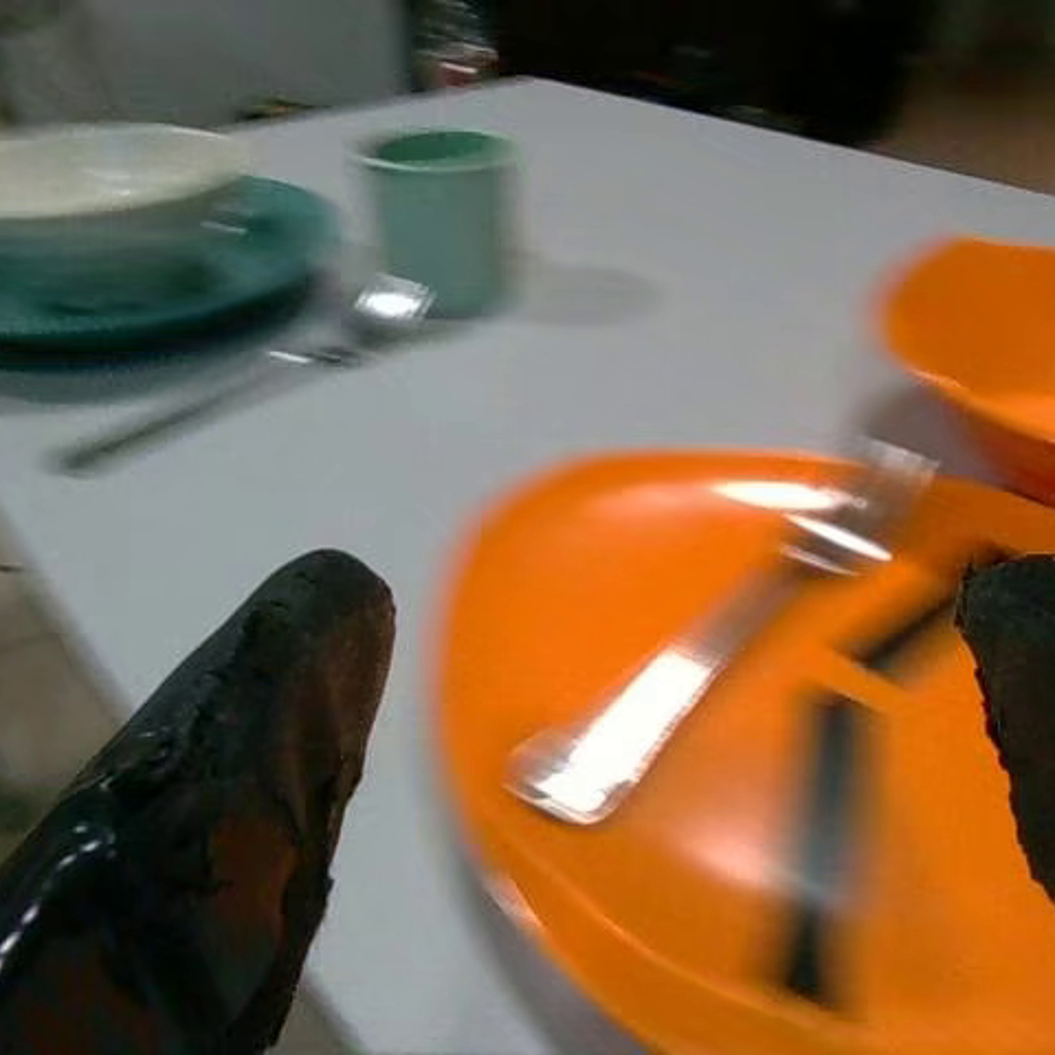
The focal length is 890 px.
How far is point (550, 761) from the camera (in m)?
0.233
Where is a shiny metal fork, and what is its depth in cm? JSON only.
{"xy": [574, 770], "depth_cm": 23.2}
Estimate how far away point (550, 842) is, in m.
0.216
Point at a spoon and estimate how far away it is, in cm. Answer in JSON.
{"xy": [390, 306], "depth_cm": 46.5}
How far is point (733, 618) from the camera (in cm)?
27.8
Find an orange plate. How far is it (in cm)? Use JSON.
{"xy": [594, 587], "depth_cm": 28.5}
